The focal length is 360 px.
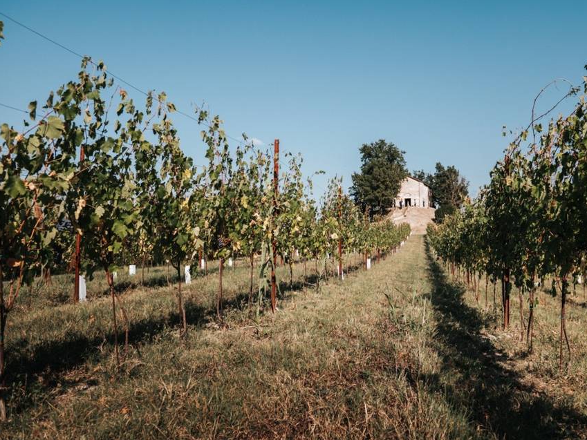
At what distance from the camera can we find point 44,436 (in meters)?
3.01

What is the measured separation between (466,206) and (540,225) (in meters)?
6.22

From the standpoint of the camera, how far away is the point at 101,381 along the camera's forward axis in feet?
14.0

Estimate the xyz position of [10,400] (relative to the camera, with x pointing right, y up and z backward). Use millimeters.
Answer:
(-3017, -1928, -3756)

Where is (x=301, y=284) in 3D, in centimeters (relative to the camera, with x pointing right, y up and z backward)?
(27, -237, -1307)

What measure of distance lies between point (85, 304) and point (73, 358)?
3825mm

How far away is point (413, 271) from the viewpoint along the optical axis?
746 inches

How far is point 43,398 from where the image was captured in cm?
387

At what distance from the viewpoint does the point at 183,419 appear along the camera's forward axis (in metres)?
3.29

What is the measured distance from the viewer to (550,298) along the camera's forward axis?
12176 mm

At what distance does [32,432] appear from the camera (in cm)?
312

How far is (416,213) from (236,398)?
71.6 metres

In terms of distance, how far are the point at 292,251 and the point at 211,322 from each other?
15.3 feet

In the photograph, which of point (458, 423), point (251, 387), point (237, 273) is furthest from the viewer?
point (237, 273)

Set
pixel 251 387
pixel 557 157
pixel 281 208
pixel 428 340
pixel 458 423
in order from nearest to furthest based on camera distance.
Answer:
pixel 458 423 < pixel 251 387 < pixel 557 157 < pixel 428 340 < pixel 281 208

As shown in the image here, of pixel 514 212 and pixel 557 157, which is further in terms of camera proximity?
pixel 514 212

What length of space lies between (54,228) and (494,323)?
28.3 feet

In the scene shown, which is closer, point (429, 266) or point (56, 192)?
point (56, 192)

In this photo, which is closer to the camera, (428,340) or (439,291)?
(428,340)

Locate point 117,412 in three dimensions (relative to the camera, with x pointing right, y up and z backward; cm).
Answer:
(-170, -185, -342)

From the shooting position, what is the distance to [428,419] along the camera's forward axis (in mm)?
3238

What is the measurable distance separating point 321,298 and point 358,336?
4.26 m

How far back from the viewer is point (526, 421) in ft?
12.4
